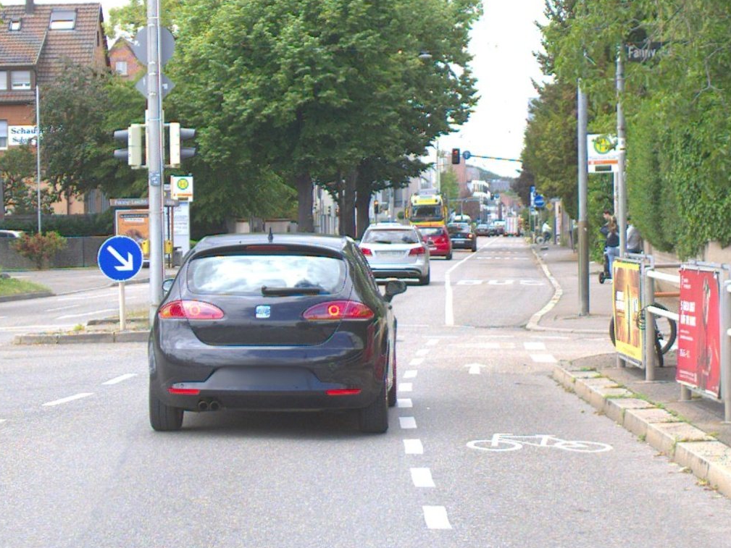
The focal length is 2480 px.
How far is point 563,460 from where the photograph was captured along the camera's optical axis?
1615 cm

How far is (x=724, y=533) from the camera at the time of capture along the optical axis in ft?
41.3

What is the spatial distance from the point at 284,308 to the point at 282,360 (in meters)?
0.38

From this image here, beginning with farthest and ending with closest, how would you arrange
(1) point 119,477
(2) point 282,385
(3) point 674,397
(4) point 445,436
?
(3) point 674,397, (4) point 445,436, (2) point 282,385, (1) point 119,477

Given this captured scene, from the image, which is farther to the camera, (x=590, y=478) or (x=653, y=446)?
(x=653, y=446)

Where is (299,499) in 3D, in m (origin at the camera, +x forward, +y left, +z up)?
(13.80, 0.37, -1.24)

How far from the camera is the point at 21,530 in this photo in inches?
479

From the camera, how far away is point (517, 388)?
74.6 ft

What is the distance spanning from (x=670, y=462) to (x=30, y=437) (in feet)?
14.7

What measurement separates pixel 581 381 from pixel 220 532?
11751mm

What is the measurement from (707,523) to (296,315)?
4.65m

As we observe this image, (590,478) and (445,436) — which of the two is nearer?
(590,478)

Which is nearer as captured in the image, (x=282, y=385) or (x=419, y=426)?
(x=282, y=385)

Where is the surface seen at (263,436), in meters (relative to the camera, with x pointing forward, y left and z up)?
(17.63, 0.73, -1.14)

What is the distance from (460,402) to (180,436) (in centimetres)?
409

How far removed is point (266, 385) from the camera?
656 inches

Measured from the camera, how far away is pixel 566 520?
13.0m

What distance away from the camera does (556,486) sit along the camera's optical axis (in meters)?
14.7

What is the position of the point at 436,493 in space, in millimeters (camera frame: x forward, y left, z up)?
(14240, -404, -1245)

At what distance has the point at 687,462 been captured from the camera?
1614 cm

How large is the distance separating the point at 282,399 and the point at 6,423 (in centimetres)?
268

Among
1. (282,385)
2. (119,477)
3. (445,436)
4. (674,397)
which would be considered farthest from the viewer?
(674,397)

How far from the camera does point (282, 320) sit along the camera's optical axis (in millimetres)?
16927
